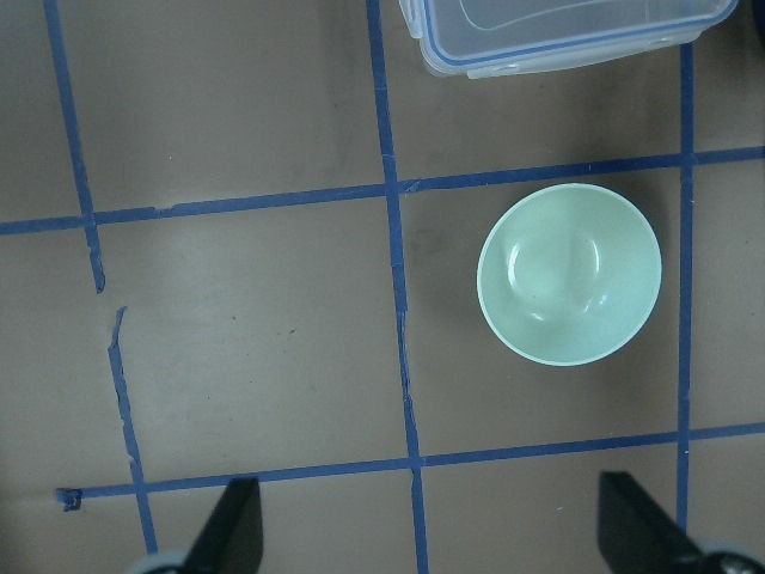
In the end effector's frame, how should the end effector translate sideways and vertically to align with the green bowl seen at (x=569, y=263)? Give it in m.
0.139 metres to the right, then 0.044 metres up
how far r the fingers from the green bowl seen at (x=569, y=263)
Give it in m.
0.337 metres
